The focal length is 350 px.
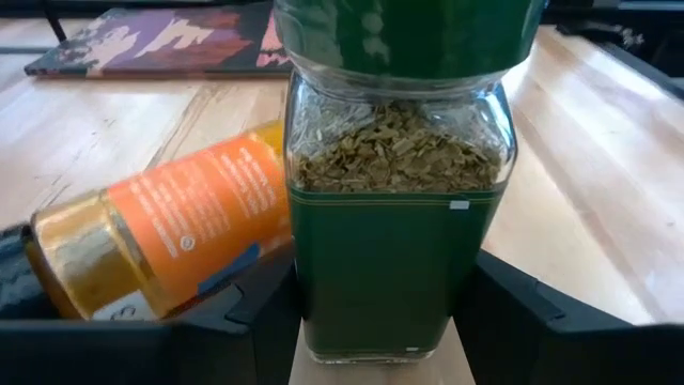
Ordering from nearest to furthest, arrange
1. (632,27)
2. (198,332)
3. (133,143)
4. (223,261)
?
(198,332) → (223,261) → (133,143) → (632,27)

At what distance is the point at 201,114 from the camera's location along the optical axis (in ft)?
0.75

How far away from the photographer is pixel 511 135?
6.5cm

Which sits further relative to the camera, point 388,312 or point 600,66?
point 600,66

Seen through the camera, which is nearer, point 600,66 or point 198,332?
point 198,332

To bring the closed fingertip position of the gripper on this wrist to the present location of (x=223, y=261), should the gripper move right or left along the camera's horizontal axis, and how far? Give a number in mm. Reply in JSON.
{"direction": "left", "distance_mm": 49}

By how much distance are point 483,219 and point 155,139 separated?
20.2cm

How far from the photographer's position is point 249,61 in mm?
275

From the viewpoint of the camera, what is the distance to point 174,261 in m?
0.10

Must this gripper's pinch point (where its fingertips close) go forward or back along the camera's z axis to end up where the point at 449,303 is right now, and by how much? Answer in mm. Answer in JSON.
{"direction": "back", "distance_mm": 22}

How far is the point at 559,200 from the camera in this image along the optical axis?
0.17 m

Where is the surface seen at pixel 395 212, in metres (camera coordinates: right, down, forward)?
(0.010, 0.003, 0.068)

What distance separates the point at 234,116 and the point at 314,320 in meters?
0.17

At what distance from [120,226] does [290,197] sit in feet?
0.19

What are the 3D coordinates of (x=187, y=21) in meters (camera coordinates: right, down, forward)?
(-0.157, -0.174, 0.342)

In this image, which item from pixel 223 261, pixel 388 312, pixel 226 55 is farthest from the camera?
pixel 226 55

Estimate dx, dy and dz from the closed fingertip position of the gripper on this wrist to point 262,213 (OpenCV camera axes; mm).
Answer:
(-38, -13, 7)

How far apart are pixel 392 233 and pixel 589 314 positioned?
3.7 cm

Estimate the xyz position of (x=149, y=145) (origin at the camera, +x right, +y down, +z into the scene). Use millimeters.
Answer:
(-115, -30, 202)

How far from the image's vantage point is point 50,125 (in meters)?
0.22

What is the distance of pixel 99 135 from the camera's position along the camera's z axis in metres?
0.21

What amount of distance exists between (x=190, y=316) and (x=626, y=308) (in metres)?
0.15

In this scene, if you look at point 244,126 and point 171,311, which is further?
point 244,126

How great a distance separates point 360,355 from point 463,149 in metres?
0.07

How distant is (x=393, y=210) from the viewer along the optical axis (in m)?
0.07

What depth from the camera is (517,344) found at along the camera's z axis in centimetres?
6.5

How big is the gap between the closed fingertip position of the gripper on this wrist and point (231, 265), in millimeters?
49
